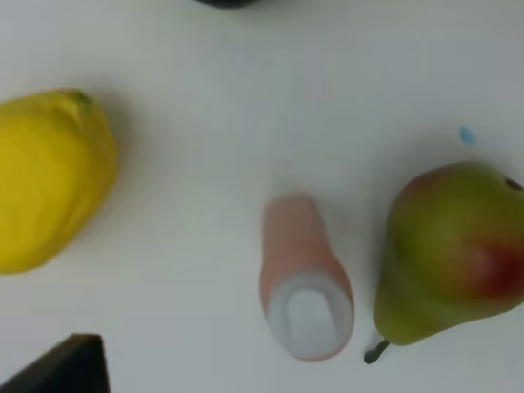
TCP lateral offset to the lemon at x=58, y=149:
9.8 cm to the left
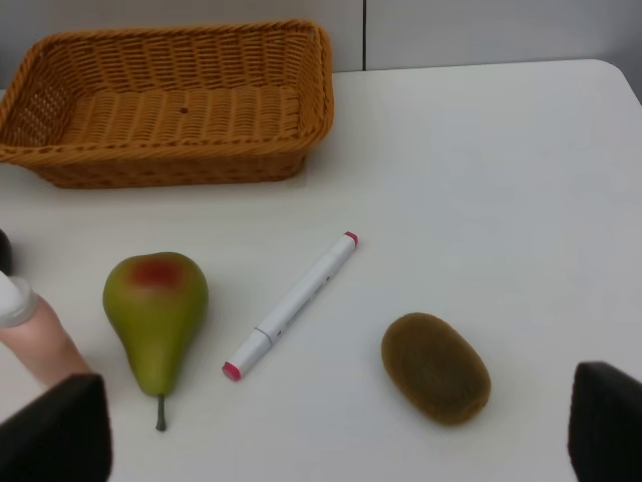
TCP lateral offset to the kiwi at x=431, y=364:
6.5 cm to the right
